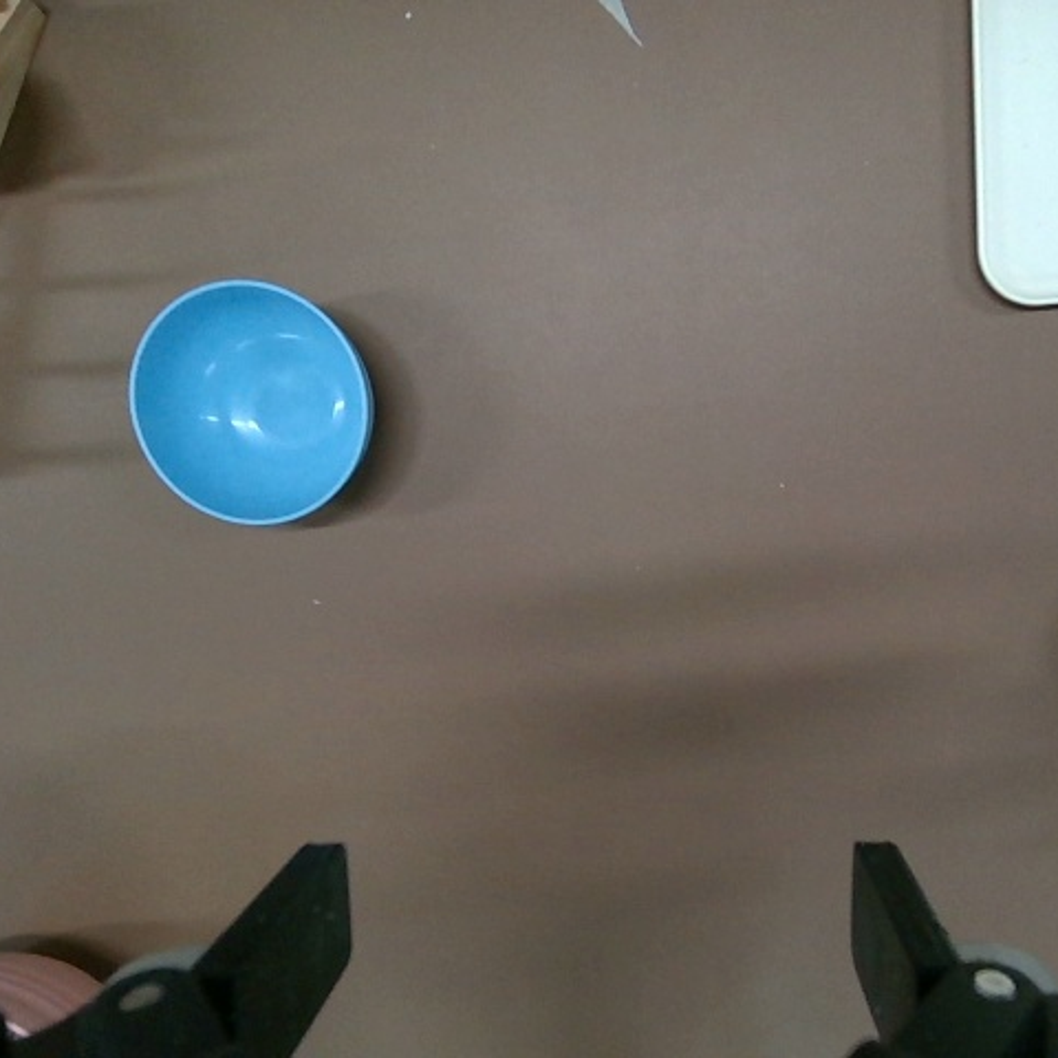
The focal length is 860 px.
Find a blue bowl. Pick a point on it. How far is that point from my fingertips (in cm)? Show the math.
Where the fingertips would meet: at (603, 861), depth ≈ 16.4 cm
Blue bowl: at (250, 391), depth ≈ 51.0 cm
Ahead = object depth − fingertip depth = 51.0 − 16.4 = 34.6 cm
Right of the fingertips ≈ -23.4 cm
Down from the fingertips ≈ -15.1 cm
Total distance = √(ahead² + right² + down²) = √(34.6² + (-23.4)² + (-15.1)²) = 44.4 cm
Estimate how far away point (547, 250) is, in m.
0.504
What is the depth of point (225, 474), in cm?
50.4
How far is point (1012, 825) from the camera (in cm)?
55.1
